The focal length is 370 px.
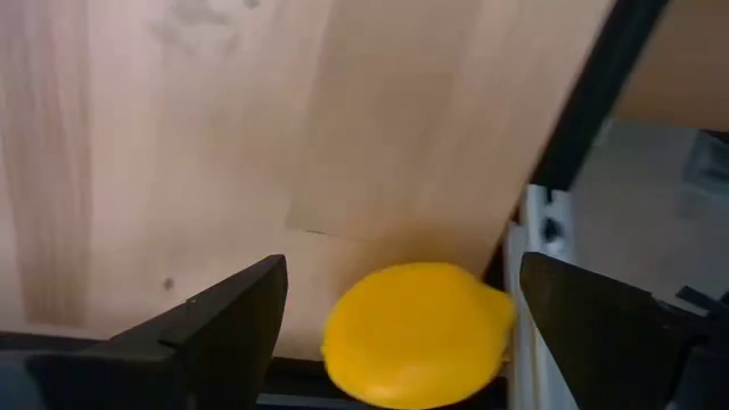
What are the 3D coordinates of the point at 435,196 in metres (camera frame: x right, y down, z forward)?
(0.027, -0.005, 0.147)

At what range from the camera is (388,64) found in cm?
12.2

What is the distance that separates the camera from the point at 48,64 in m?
0.110

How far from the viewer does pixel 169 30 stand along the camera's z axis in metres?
0.110

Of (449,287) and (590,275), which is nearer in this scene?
(590,275)

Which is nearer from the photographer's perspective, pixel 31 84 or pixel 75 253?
pixel 31 84

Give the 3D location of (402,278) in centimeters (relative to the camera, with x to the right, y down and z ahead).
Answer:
(1.4, 2.7, 14.3)

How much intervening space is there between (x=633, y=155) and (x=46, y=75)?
0.225m

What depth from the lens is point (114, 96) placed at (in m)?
0.116

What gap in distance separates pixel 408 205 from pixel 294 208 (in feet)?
0.146

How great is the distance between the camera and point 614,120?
14.8 cm

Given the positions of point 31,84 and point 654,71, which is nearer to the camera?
point 31,84

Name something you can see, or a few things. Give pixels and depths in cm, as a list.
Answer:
- yellow lemon (416, 335): 12.9 cm

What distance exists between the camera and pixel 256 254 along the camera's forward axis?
0.148m

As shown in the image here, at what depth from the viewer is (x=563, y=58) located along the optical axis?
0.129 meters

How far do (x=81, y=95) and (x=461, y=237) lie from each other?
0.145m

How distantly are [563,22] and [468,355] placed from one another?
0.387 ft

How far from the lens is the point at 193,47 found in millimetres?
113
